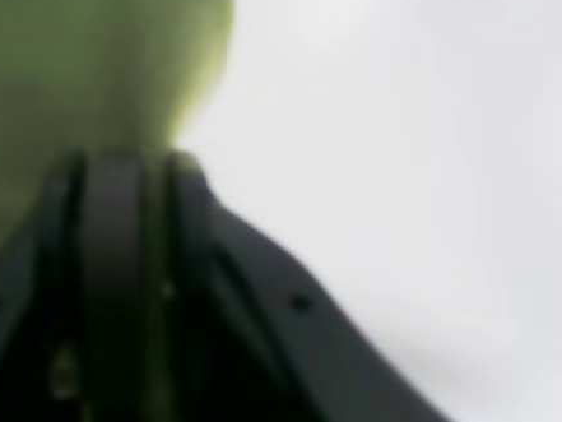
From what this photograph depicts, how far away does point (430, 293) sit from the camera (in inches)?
7.88

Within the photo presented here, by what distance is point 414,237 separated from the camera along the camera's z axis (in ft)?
0.661

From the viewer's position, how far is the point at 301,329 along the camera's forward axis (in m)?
0.080

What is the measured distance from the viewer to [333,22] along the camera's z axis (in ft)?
0.663

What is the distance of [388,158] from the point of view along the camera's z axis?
7.96 inches

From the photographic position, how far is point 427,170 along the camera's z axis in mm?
202

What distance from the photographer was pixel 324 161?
20.2cm

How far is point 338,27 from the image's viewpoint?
202 millimetres
